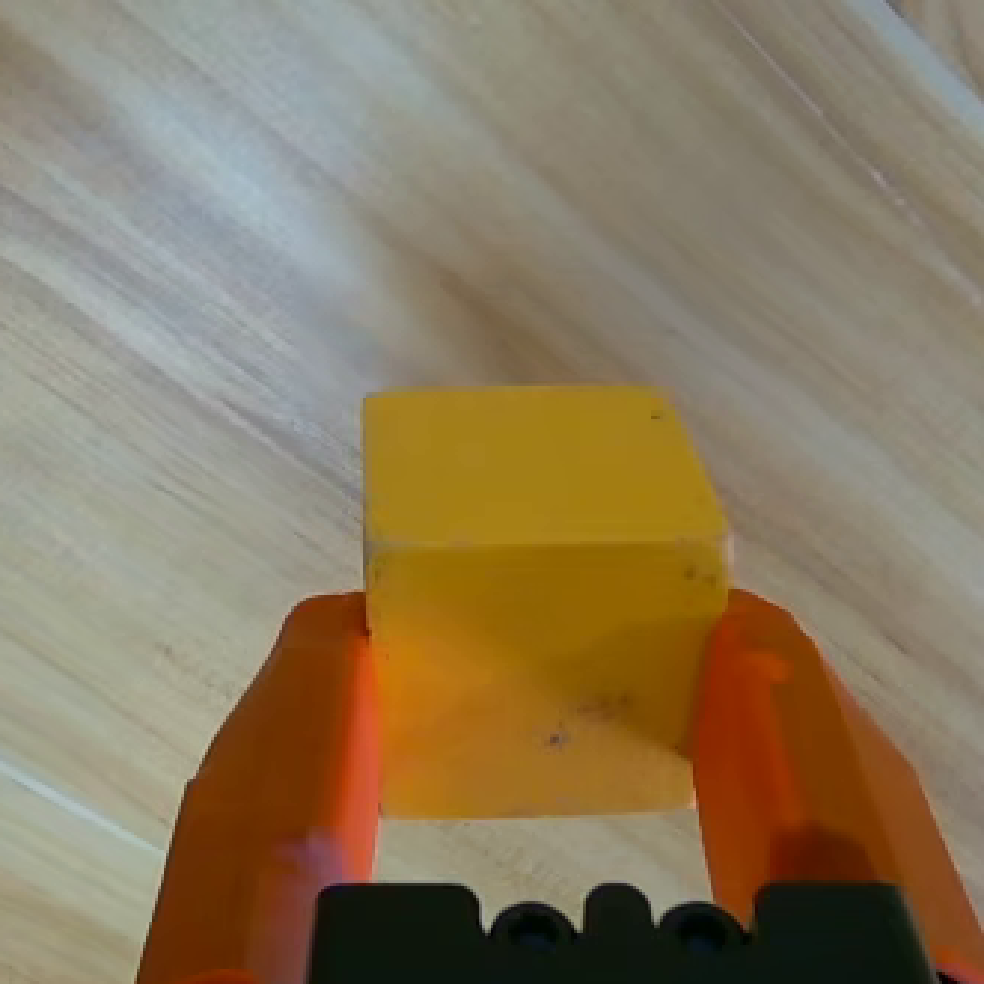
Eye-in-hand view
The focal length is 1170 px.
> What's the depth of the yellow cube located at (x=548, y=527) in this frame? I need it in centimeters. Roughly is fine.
13 centimeters from the camera.
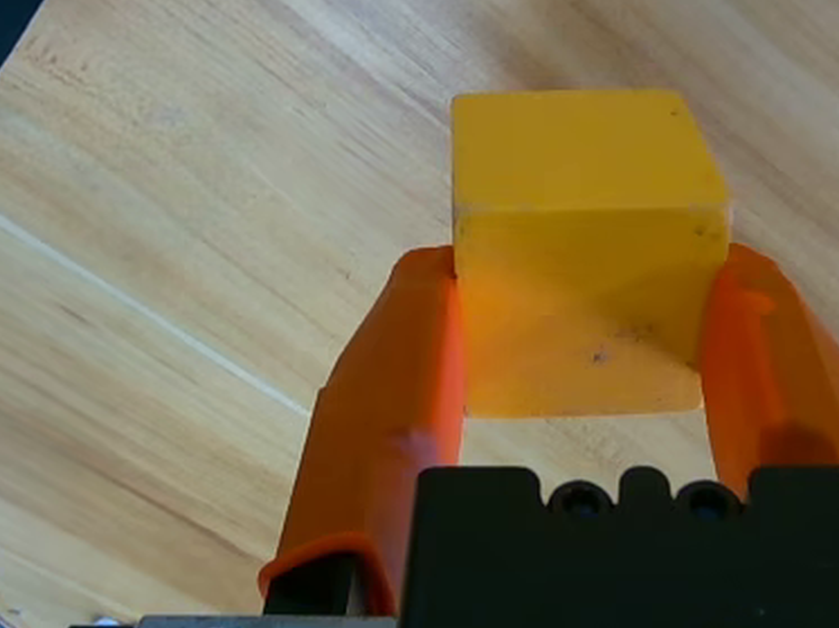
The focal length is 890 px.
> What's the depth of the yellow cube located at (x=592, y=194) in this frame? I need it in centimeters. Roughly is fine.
13 centimeters from the camera.
